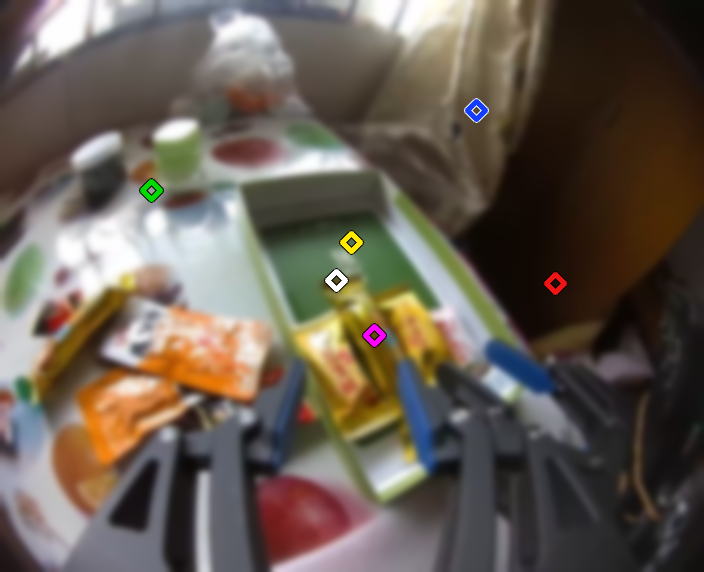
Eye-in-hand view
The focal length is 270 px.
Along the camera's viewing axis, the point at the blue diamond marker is 45.3 centimeters out.
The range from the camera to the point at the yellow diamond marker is 24.1 centimeters.
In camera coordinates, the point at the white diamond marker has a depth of 19.1 centimeters.
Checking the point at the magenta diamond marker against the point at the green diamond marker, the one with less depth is the point at the magenta diamond marker.
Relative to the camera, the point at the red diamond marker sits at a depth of 68.9 centimeters.
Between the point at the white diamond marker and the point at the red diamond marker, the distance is 82.7 centimeters.
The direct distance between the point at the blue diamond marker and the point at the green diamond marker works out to 60.4 centimeters.
